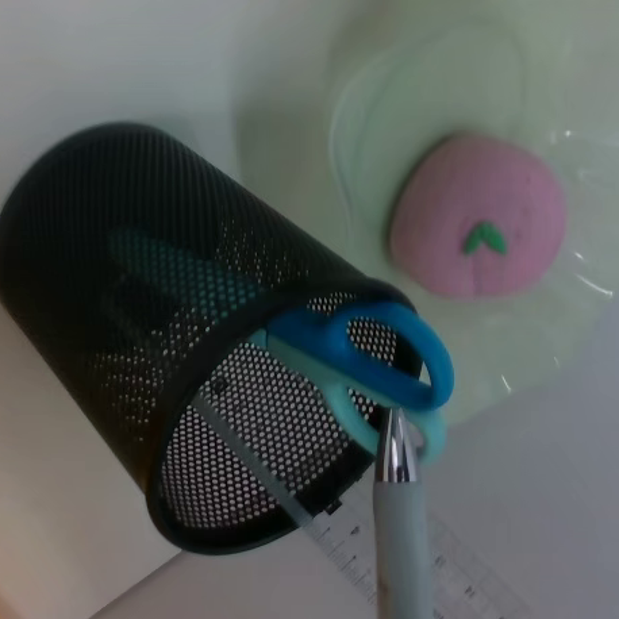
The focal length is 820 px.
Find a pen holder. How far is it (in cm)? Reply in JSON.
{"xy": [131, 343], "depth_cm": 19.7}
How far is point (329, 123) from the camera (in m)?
0.298
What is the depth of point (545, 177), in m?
0.319
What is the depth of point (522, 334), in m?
0.371
